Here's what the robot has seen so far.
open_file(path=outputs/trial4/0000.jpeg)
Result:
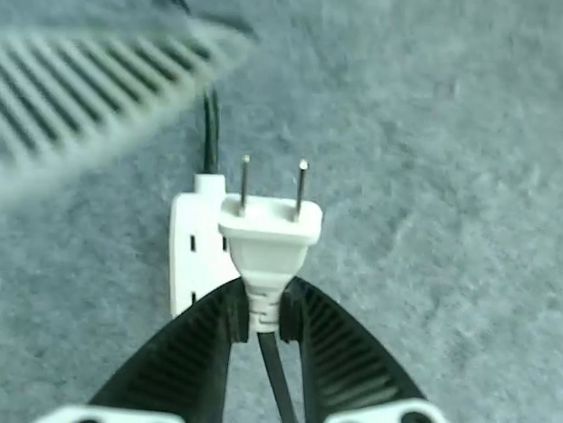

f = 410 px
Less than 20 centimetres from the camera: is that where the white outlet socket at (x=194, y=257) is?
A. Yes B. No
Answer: A
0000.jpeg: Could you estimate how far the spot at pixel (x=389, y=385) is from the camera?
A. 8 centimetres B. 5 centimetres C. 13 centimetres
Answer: A
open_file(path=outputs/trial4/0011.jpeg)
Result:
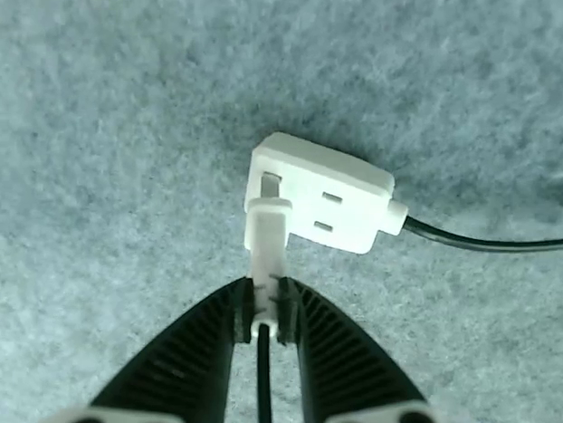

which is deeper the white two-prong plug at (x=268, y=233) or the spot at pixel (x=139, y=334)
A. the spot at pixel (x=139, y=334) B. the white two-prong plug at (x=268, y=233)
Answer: A
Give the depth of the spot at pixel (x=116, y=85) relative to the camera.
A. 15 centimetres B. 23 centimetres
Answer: A
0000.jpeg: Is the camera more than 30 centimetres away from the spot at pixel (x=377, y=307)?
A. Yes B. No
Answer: B
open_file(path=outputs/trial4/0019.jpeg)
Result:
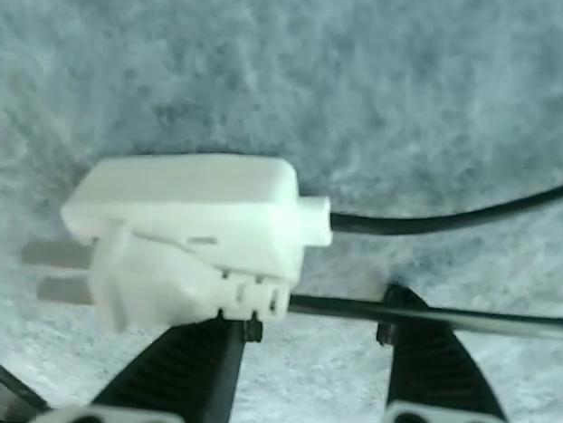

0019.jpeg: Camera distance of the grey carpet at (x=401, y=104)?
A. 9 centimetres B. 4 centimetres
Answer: A
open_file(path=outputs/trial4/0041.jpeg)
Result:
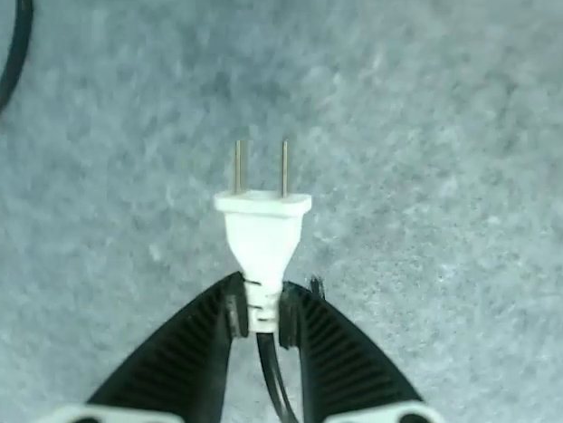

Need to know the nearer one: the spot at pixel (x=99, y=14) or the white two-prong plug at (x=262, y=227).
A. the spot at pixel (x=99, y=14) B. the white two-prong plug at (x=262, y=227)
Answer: B
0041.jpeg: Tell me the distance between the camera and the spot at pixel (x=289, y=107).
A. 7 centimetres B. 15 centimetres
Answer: B
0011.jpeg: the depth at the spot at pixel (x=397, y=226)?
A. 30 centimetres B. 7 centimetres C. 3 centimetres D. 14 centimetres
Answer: D
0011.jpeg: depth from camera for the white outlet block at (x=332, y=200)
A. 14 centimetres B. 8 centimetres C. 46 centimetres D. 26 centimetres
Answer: A
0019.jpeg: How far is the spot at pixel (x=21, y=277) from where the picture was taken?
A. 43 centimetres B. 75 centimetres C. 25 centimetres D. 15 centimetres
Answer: D
